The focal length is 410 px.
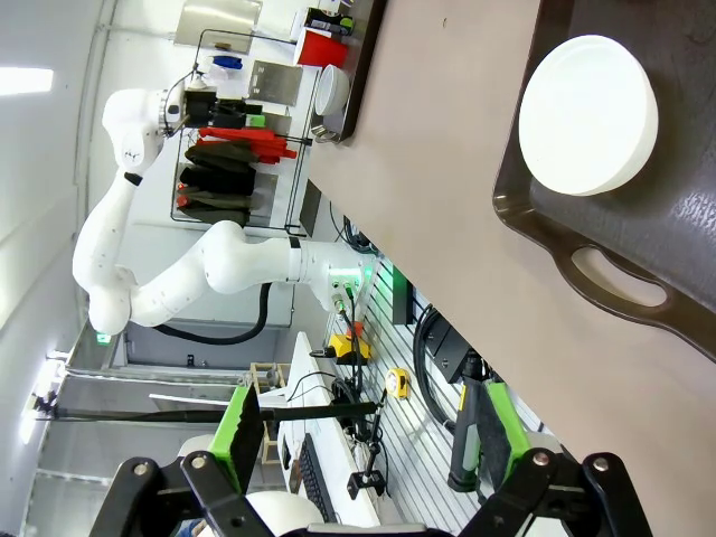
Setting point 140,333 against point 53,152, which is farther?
point 140,333

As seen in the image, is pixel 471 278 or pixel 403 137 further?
pixel 403 137

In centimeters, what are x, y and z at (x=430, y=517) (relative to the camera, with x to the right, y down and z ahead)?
(12.2, 43.8, 64.6)

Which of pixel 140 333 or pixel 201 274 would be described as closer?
pixel 201 274

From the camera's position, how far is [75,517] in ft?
7.162

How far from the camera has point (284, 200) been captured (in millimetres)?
4539

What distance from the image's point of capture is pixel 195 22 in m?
3.428

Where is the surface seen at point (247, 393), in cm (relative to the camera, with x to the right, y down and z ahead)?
(-3.8, 3.8, 12.5)

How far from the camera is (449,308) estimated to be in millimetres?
447

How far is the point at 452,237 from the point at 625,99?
277 mm

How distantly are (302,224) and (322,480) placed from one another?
3763 mm

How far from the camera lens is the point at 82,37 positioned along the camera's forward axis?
9.328ft

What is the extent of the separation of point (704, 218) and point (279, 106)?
14.724 feet

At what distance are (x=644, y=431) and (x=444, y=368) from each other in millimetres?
464

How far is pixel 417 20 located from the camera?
0.557 metres

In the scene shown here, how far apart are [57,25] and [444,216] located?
4.033 metres

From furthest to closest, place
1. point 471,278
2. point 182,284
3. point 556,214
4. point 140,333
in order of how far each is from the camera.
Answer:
point 140,333
point 182,284
point 471,278
point 556,214

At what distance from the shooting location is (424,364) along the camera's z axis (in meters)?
0.737

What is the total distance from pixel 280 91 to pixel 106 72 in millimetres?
1984

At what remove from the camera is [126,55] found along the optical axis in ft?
10.947

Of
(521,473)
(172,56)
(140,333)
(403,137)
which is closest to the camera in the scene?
(521,473)

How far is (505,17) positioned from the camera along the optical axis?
0.367 metres

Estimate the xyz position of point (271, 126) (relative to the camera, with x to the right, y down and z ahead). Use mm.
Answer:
(-1019, -1664, 4202)
